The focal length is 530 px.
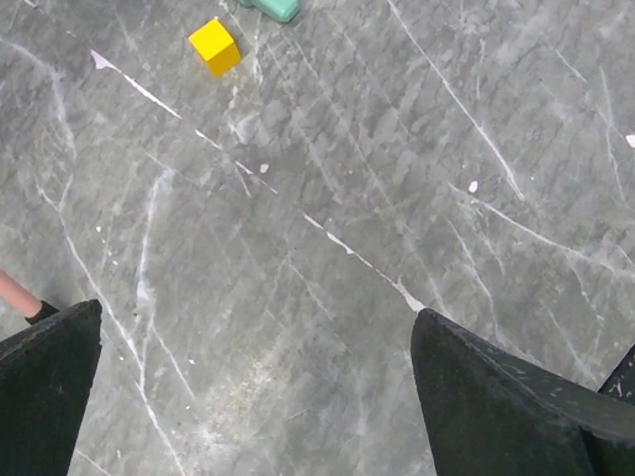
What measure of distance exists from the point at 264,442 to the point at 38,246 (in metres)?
0.217

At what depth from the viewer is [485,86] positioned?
380 millimetres

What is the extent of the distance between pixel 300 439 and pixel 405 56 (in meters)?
0.274

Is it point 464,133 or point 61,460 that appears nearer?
point 61,460

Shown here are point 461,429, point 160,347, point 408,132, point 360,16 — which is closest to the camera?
point 461,429

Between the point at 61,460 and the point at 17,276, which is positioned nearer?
the point at 61,460

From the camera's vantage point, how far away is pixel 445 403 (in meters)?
0.120

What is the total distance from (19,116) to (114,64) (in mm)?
86

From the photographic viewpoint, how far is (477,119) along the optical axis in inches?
14.78

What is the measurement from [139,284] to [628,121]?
347mm

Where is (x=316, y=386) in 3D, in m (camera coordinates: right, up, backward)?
(-0.001, -0.096, -0.341)

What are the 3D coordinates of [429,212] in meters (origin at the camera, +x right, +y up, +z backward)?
(0.074, 0.017, -0.363)

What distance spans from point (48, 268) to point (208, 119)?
160 millimetres

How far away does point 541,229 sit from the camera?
0.355 meters

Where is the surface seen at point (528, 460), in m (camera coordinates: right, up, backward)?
(0.032, -0.034, -0.082)

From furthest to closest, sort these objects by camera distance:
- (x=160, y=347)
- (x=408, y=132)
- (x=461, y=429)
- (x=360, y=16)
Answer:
(x=360, y=16) > (x=408, y=132) > (x=160, y=347) > (x=461, y=429)

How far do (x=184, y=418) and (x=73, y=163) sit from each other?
0.207 meters

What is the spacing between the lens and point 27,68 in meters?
0.414

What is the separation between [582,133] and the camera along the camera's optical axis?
368mm

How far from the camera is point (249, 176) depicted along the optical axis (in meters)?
0.378

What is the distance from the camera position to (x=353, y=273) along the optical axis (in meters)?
0.357

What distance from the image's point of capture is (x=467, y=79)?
1.255ft

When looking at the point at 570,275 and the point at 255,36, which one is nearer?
the point at 570,275
